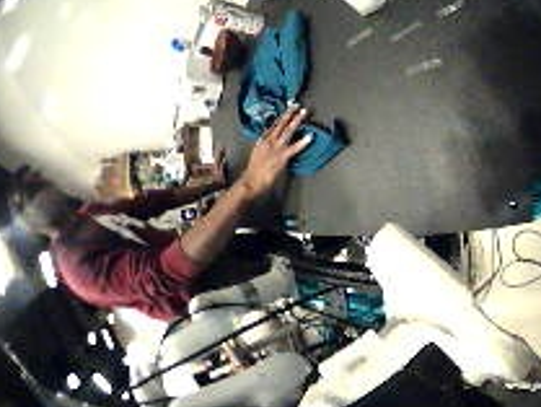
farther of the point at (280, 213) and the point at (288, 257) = The point at (288, 257).
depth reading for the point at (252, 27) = 0.46 meters.
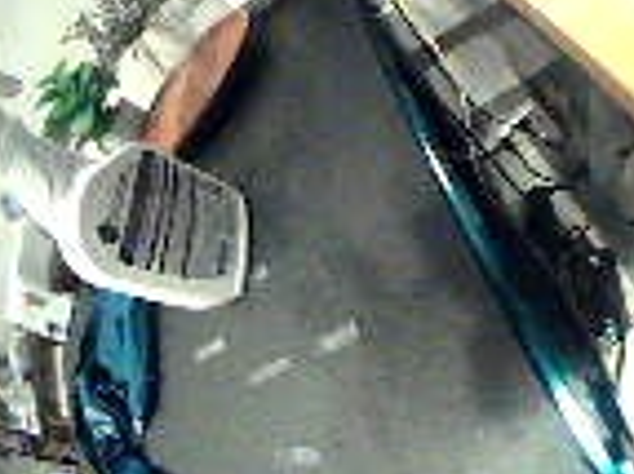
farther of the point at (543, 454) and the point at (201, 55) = The point at (201, 55).
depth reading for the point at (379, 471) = 0.18 meters.
